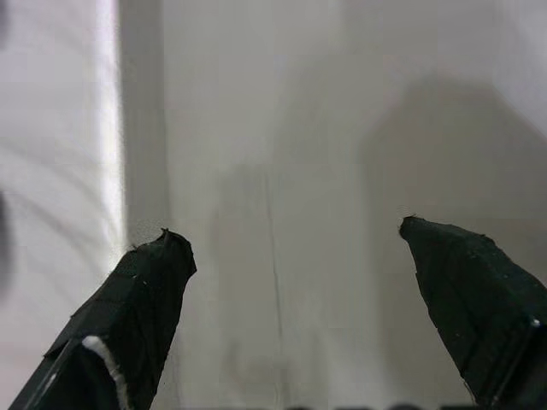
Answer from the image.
From this vantage point, how far off is pixel (529, 331)? -> 6.3cm.
Need depth of pixel (527, 290) from the camera. -> 6.3cm.
If you stretched a string from pixel (137, 358) straight to pixel (179, 279), how long would it be? -> 2.9cm.
For this image, is the camera closer to pixel (532, 312) or not, when compared with pixel (179, 279)? True or false? -> True.
the depth at pixel (514, 329)? -> 6.3cm.
